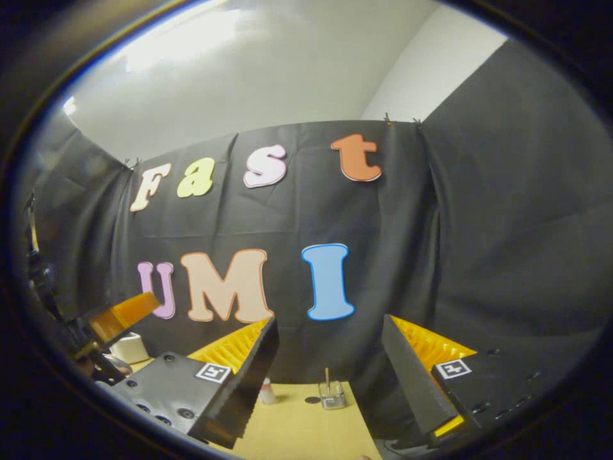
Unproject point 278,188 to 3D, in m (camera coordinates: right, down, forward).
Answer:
(-0.117, -0.189, 0.807)

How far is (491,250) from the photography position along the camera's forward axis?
0.40 m

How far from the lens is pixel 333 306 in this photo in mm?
660

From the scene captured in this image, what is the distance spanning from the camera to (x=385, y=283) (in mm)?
641

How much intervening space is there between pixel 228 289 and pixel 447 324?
801 mm

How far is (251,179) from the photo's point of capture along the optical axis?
837 mm

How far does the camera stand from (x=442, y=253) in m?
0.62

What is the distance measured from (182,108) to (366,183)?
2.23m

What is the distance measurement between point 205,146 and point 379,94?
162.1 cm

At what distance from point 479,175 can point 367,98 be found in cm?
182.5

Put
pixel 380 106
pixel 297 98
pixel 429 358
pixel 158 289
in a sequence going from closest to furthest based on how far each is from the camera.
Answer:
pixel 429 358, pixel 158 289, pixel 380 106, pixel 297 98

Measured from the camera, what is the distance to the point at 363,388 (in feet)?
1.78

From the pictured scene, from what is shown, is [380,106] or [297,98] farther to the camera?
[297,98]

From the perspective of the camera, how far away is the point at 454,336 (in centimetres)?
45.0

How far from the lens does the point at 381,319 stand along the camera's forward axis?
612 millimetres

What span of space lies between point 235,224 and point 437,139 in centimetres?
95.3

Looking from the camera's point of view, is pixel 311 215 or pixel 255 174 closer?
pixel 311 215

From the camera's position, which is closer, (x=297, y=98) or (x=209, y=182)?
(x=209, y=182)

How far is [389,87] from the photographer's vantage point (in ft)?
4.01

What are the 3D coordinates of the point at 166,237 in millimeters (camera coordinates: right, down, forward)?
(-650, 32, 783)

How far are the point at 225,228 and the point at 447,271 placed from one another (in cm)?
85.6

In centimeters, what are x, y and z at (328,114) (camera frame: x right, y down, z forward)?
(21.0, -149.6, 196.1)

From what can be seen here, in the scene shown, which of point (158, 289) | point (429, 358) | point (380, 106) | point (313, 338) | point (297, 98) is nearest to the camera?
point (429, 358)
